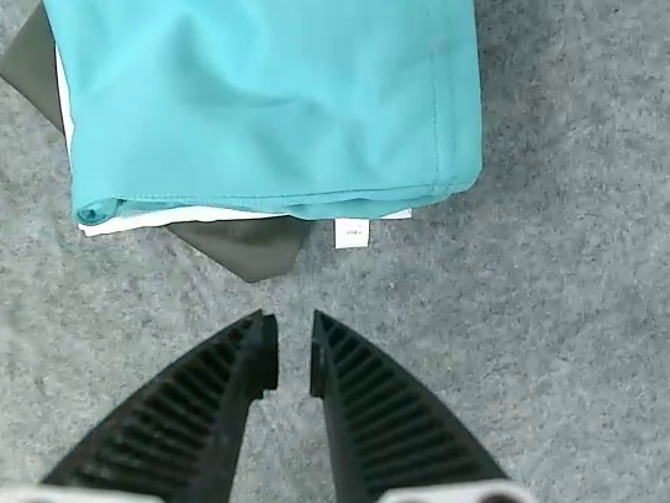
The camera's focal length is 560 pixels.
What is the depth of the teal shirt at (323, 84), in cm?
21.4
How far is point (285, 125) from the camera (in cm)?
21.0
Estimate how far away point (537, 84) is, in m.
0.265
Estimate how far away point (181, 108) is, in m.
0.206
